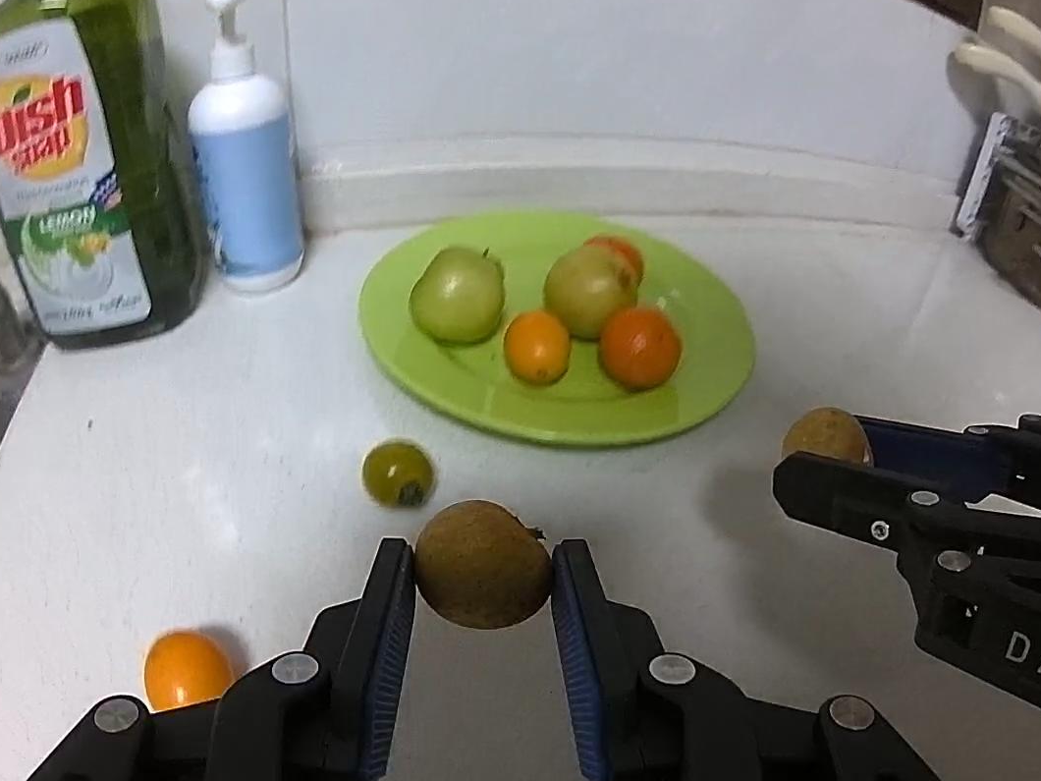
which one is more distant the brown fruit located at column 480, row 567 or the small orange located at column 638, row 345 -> The small orange is further.
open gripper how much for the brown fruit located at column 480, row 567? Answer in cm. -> Somewhere near 2.8 cm.
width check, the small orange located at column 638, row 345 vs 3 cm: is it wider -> Yes
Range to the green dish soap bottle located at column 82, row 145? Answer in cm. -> About 23.4 cm from the camera.
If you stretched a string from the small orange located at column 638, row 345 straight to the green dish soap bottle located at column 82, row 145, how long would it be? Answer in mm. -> 296 mm or so.
